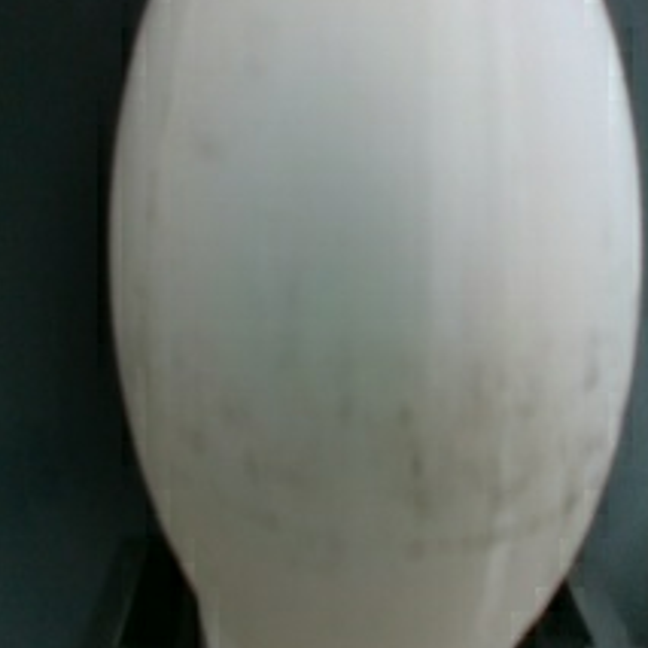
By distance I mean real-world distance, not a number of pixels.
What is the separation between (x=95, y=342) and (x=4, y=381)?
16 millimetres

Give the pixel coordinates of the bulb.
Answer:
(372,314)

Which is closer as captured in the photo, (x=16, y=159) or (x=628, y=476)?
(x=16, y=159)

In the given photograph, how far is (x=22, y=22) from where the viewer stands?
79 millimetres

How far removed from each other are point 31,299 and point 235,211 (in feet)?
0.168

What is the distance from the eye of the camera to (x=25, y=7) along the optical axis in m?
0.079

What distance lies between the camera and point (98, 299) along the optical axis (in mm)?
86

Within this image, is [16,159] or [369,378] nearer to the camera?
[369,378]

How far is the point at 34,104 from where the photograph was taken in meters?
0.081

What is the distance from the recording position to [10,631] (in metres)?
0.090

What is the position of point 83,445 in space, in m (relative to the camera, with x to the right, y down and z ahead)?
(-0.044, 0.013, 0.089)

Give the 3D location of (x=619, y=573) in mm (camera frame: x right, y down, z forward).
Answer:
(69, 33, 113)

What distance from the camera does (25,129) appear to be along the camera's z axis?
8.1 cm

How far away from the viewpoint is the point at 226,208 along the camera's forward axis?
0.055 meters

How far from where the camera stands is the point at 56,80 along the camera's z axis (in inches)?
3.18

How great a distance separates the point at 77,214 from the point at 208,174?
0.041 metres

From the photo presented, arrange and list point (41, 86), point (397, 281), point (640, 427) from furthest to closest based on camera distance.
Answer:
point (640, 427) > point (41, 86) > point (397, 281)

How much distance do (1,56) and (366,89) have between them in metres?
0.065
